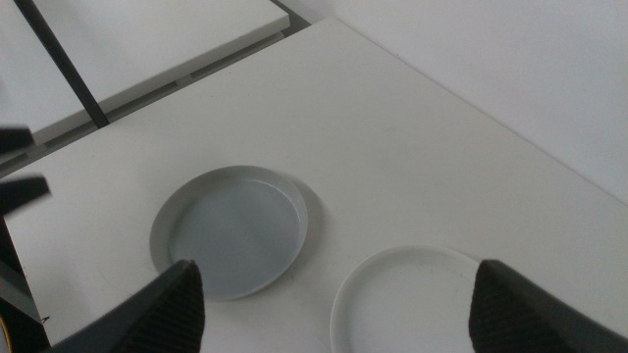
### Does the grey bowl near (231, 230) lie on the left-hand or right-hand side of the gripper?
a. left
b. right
a. left

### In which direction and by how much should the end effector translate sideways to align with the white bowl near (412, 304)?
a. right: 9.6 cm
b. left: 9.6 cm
a. right: 9.6 cm

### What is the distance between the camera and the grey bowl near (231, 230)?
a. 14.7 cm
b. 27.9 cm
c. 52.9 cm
c. 52.9 cm

